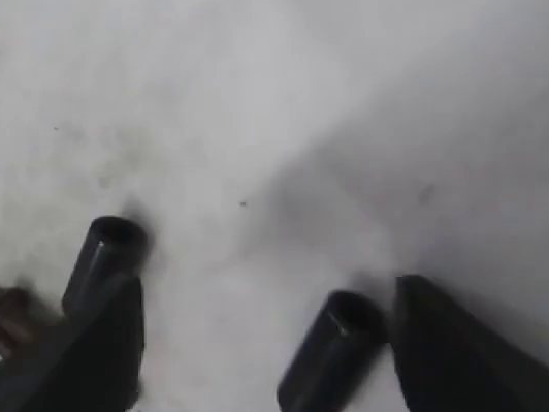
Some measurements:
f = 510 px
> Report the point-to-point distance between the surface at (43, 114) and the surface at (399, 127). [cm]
roughly 13.6 cm
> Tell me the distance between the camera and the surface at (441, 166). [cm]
roughly 12.4 cm
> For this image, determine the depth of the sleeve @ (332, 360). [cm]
roughly 13.3 cm
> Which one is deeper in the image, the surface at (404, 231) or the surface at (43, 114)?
the surface at (43, 114)
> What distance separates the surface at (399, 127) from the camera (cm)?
roughly 12.7 cm
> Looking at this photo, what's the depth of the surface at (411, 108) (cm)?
roughly 12.5 cm
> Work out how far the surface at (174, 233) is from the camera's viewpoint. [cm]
roughly 16.8 cm
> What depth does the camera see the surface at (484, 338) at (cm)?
roughly 9.1 cm
